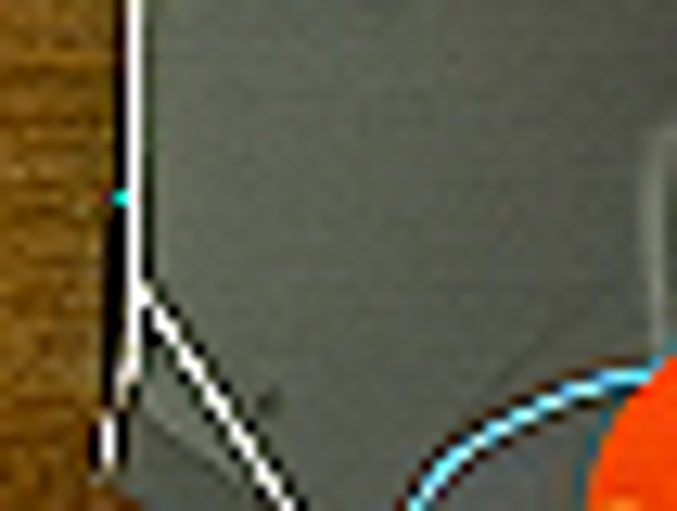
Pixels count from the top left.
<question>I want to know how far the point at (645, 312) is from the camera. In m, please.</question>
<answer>0.423 meters</answer>
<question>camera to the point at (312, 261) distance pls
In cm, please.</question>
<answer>41.8 centimeters</answer>
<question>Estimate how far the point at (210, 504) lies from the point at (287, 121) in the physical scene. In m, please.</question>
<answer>0.138 meters</answer>
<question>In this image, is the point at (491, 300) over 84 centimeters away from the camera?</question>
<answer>Nope</answer>
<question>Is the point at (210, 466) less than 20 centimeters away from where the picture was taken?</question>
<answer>Nope</answer>
